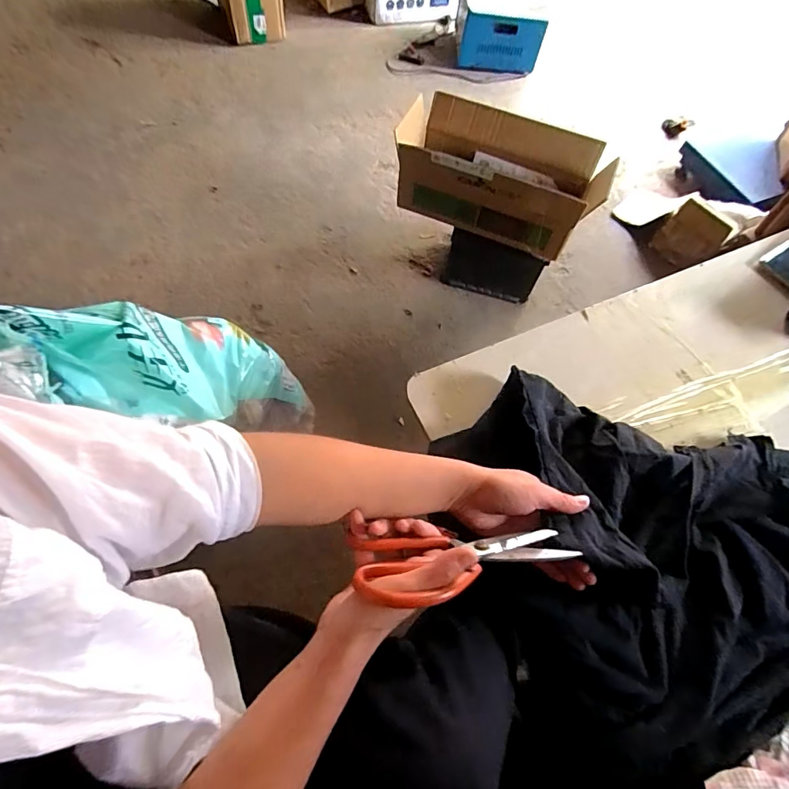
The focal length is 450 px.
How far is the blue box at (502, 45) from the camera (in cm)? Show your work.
Edges: (457, 37), (540, 49)
Physical size ~ 26.6 cm
Apparent size = sqrt((540 - 457)**2 + (49 - 37)**2) = 84 px
Depth = focal length * physical size / apparent size = 450 * 26.6 / 84 = 142.5 cm
